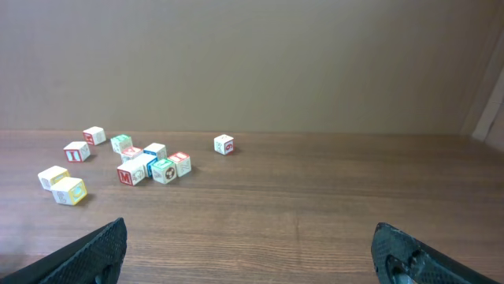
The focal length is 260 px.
From the camera's view, is it false that the pale wooden cube seen at <51, 176> is to the left of the gripper? Format: JSON
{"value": "no"}
Which direction, left or right, do you sweep the pale wooden cube seen at <51, 176> to get it closer to the gripper, as the camera sees it? Format: JSON
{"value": "right"}
Turn the picture a quarter turn clockwise: would the green-sided wooden cube seen at <163, 166> be below or above the yellow-sided cube seen at <68, 190>? Format: JSON
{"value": "below"}
If the green-sided wooden cube seen at <163, 166> is handed over to where the yellow-sided cube seen at <68, 190> sits, which way does it travel in the image, left or right? Format: JSON
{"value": "left"}
